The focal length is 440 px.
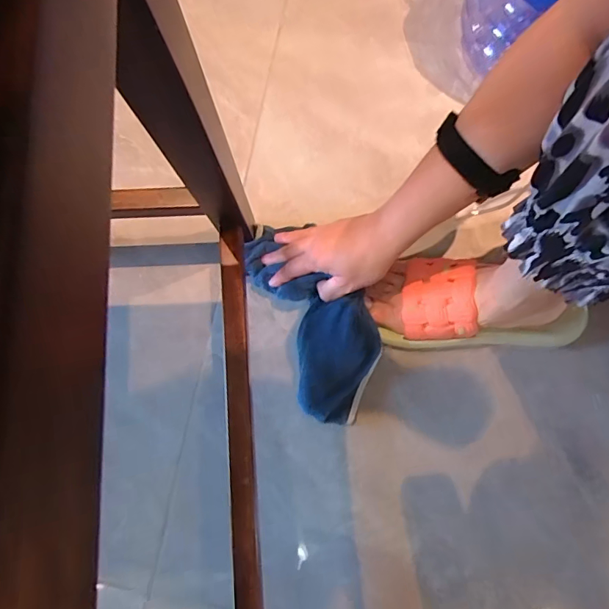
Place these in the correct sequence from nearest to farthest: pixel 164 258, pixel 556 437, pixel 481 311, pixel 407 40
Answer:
pixel 481 311, pixel 556 437, pixel 164 258, pixel 407 40

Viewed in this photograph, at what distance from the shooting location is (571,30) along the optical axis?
275mm

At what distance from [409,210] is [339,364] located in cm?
18.0

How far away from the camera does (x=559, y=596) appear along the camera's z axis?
0.451 m

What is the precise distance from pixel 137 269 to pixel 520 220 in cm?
44.1

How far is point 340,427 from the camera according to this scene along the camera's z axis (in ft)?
1.685

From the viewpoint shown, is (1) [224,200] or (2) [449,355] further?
(2) [449,355]

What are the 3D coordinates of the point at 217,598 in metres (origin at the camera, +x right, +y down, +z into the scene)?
(-0.088, 0.297, 0.448)

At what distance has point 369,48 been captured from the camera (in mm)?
656

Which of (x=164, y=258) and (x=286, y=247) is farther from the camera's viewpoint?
(x=164, y=258)

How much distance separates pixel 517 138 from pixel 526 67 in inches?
1.91

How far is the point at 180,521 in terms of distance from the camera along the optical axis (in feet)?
1.536

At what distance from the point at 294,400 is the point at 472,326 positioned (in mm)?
219

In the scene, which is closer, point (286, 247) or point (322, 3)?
point (286, 247)

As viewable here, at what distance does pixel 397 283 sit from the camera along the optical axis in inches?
20.29

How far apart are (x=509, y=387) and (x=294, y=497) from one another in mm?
275

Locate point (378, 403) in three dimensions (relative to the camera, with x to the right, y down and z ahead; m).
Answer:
(0.085, 0.114, 0.509)

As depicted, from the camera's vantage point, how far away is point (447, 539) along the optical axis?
47.5 cm

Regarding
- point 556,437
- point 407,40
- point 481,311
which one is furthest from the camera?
point 407,40

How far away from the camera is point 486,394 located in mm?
510

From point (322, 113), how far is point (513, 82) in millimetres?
357

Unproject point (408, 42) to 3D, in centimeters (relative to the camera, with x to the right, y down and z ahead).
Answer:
(15.3, -38.8, 65.2)

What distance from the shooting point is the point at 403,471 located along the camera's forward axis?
0.497 m
